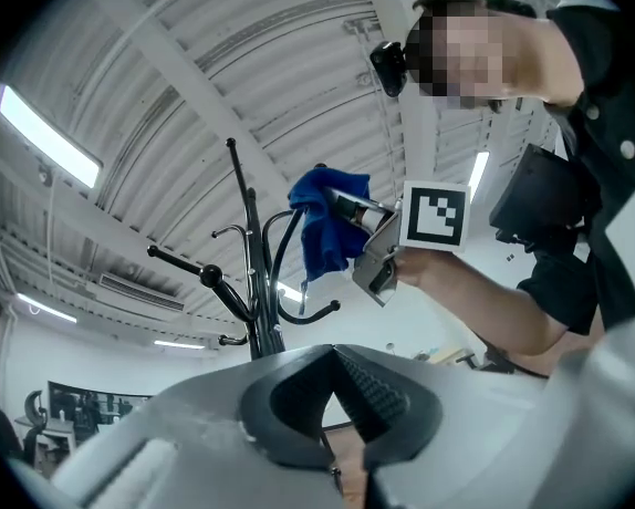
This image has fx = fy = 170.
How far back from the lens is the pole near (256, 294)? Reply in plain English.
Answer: The pole near (256, 294) appears at a camera distance of 0.24 m.
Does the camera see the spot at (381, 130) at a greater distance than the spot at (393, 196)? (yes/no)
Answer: no
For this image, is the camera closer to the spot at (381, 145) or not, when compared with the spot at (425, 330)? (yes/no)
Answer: yes
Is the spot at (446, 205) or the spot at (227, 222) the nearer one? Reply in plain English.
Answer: Depth-wise, of the spot at (446, 205) and the spot at (227, 222), the nearer is the spot at (446, 205).
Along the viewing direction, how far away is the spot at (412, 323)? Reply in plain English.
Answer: Relative to the camera, the spot at (412, 323) sits at a depth of 2.57 m.
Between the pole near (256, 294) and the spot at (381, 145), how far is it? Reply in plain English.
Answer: The distance separating the spot at (381, 145) and the pole near (256, 294) is roughly 2.18 m.
